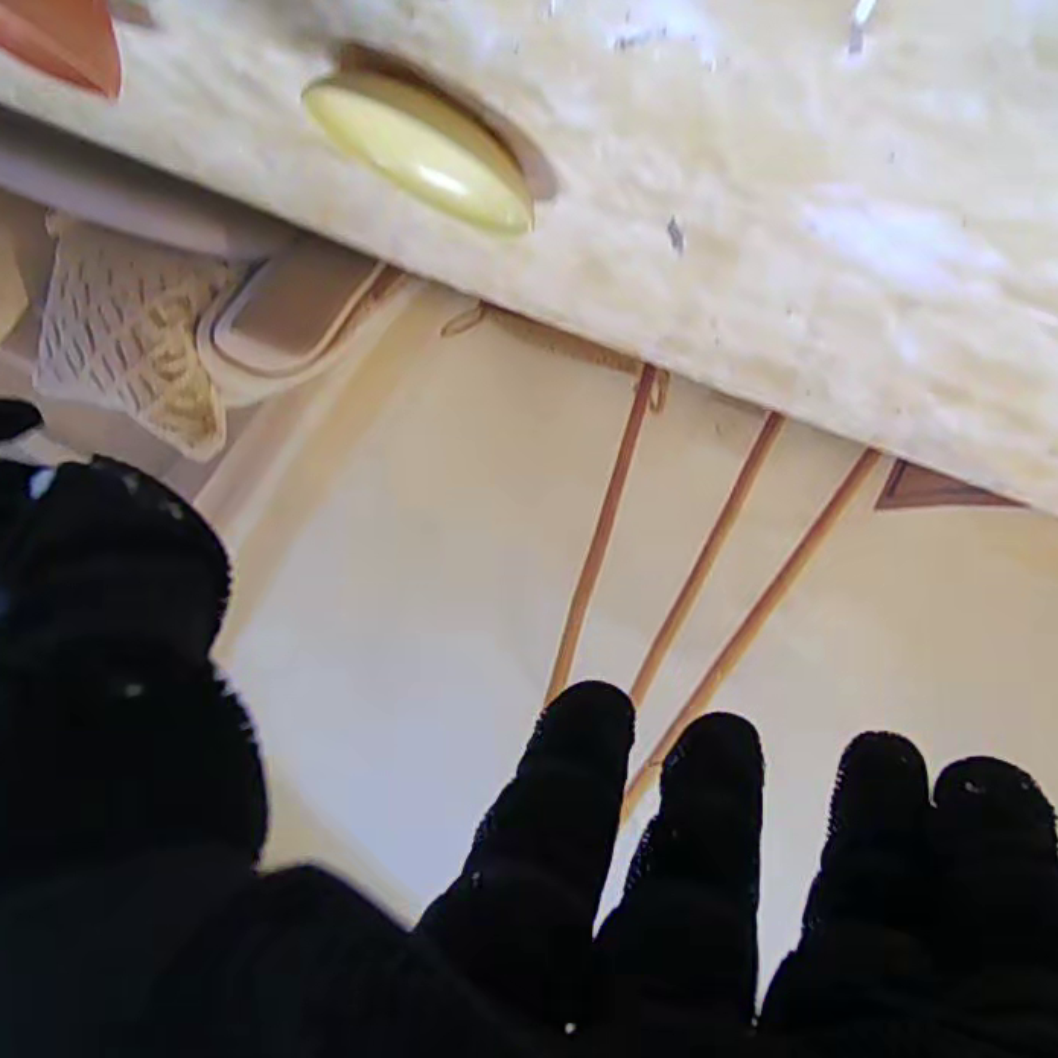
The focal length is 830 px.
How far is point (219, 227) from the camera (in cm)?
72.1
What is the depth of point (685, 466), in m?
0.597
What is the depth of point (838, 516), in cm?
55.5
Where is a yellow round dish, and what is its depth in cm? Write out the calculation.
Location: (417, 149)
Edges: (321, 78), (533, 215)
Size in pixels = sqrt((533 - 321)^2 + (215 - 78)^2) = 252 px
Real size ≈ 9.3 cm
Depth = focal length * real size / size in pixels = 830 * 9.3 / 252 = 30.6 cm
